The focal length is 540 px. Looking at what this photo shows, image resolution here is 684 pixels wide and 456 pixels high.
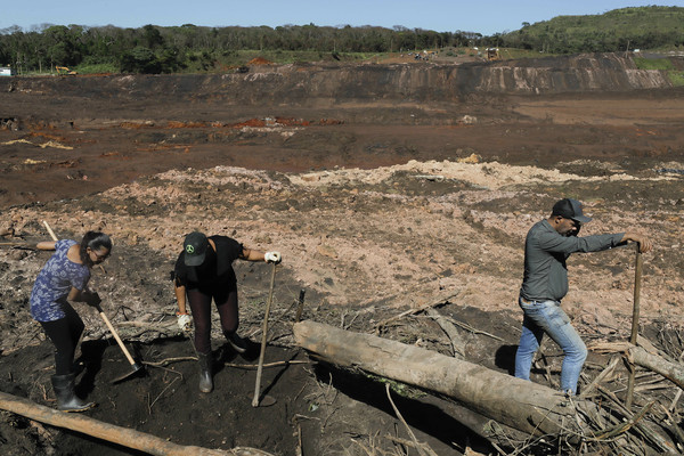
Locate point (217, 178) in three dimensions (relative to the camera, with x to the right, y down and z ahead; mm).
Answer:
(-2897, -1151, 12445)

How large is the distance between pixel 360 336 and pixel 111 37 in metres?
49.5

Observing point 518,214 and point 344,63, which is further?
point 344,63

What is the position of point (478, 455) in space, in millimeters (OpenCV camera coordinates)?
(849, 1417, 3342)

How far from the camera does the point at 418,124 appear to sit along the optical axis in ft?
74.6

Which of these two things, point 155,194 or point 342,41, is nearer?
point 155,194

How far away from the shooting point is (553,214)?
3.84m

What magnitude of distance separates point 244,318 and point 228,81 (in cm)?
2506

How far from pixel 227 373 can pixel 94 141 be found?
57.6 feet

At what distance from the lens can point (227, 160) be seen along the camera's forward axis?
17.2 metres

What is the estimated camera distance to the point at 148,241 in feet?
27.7

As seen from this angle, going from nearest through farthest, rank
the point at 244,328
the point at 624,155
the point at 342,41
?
the point at 244,328 → the point at 624,155 → the point at 342,41

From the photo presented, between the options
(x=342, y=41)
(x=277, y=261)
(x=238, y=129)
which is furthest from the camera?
(x=342, y=41)

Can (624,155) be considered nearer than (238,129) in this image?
Yes

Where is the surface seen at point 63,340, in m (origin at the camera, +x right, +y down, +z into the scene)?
(-2.20, 0.89, 4.24)

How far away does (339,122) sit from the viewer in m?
23.2

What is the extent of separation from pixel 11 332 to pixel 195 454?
134 inches

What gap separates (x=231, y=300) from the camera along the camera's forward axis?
183 inches

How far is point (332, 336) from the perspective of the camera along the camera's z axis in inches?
175

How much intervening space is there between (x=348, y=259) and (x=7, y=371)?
4.48m

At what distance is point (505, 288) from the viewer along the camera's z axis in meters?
6.68

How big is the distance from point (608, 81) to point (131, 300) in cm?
2773

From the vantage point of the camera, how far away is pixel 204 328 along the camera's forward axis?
14.8ft
